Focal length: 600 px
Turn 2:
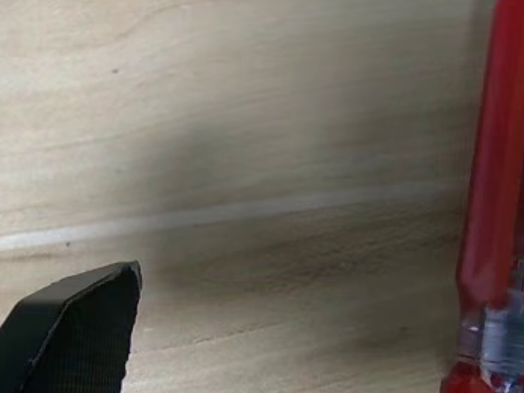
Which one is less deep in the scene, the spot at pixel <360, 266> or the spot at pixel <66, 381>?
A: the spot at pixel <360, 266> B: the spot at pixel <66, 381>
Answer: B
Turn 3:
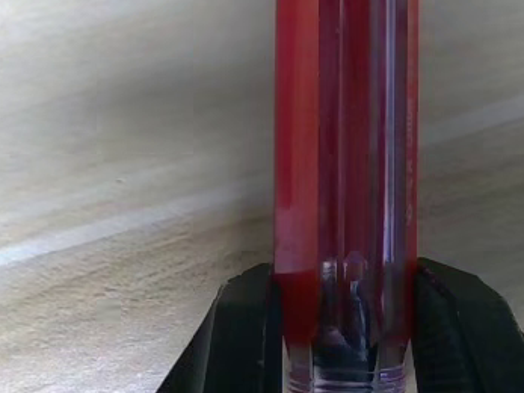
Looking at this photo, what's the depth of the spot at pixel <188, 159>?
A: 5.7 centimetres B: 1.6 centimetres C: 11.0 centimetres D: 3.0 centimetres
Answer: C
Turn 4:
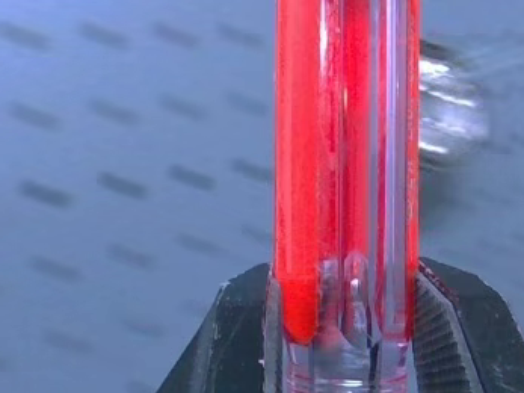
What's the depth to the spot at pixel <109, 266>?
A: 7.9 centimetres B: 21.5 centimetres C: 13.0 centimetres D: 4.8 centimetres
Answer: B
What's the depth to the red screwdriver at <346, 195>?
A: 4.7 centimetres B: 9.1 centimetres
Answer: B
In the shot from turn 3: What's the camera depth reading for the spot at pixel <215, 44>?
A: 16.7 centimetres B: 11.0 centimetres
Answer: B
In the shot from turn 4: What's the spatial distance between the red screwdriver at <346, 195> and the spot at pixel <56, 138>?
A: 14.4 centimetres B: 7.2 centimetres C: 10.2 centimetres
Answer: A
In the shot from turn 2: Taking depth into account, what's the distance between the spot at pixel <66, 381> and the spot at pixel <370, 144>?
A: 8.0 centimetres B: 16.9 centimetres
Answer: A
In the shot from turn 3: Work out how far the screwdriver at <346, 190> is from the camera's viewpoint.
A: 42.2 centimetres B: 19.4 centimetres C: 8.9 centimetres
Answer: C
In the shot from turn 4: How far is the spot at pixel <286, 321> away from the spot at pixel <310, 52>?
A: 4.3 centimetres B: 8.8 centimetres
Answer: A
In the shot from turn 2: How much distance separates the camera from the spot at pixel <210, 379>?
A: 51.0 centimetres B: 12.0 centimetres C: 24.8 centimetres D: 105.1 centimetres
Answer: B
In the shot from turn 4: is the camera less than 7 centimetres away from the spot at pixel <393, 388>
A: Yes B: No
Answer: B
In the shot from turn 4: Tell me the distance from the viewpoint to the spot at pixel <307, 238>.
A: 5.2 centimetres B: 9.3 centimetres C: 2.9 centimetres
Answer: B
